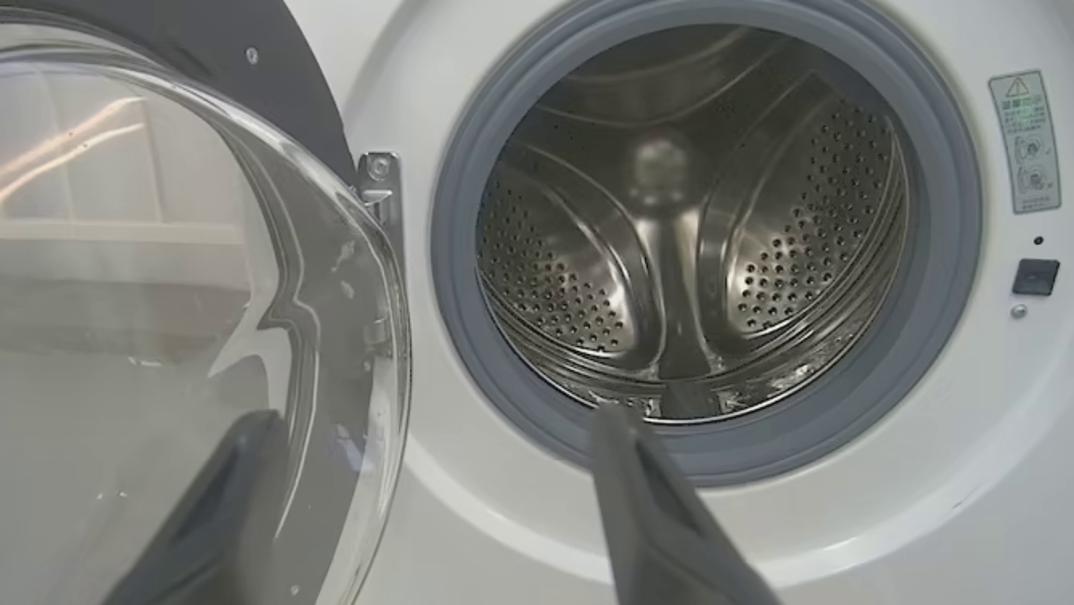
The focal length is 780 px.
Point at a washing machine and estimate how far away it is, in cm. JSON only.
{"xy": [947, 115], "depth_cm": 41.9}
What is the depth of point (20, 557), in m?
0.228
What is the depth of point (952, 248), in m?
0.442
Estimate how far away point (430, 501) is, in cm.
55.9
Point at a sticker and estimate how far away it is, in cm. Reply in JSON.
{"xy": [1020, 87], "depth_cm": 40.8}
